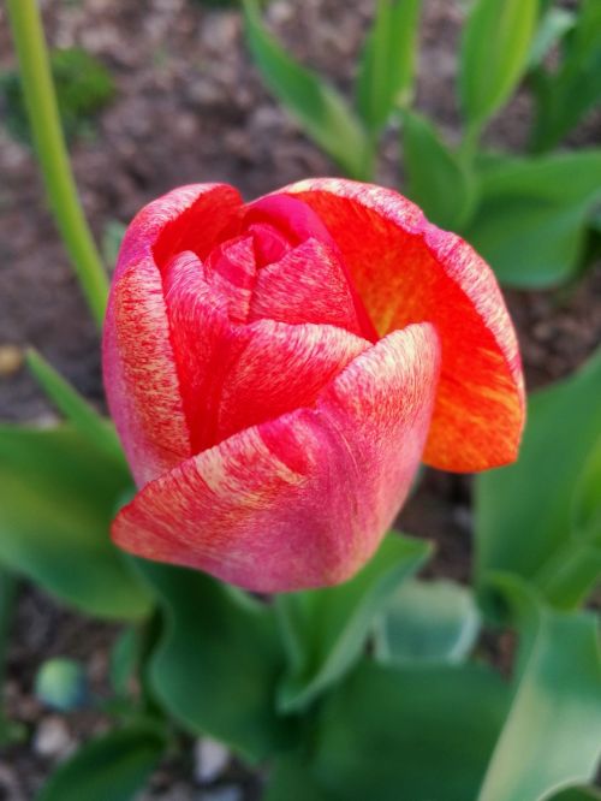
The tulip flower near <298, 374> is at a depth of 19.4 centimeters.
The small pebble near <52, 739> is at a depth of 38.8 centimeters.
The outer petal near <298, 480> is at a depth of 19.6 centimeters.
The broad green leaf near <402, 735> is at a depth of 30.6 centimeters.
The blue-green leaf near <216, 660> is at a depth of 31.7 centimeters.
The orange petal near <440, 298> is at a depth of 21.3 centimeters.
